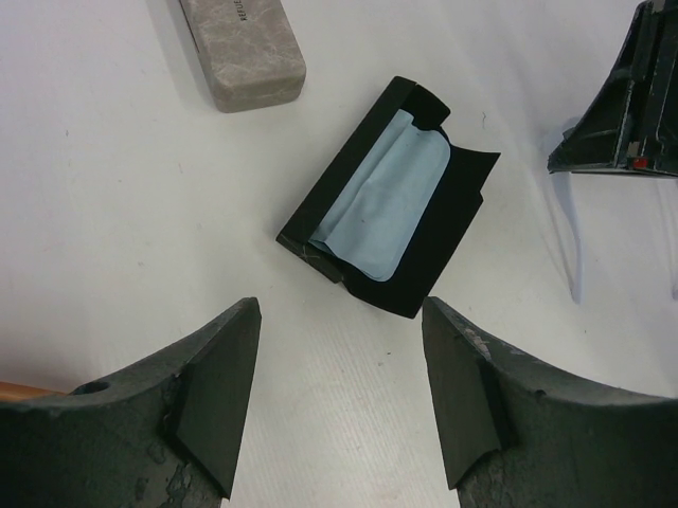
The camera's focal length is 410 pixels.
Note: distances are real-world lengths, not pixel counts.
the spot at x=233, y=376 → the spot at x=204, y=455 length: 2.4 centimetres
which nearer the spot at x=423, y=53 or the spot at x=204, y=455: the spot at x=204, y=455
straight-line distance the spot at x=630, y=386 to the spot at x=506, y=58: 31.2 centimetres
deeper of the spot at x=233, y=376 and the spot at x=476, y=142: the spot at x=476, y=142
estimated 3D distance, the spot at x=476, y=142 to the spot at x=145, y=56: 26.8 centimetres
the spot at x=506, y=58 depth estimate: 39.1 centimetres
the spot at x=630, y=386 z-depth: 33.8 centimetres
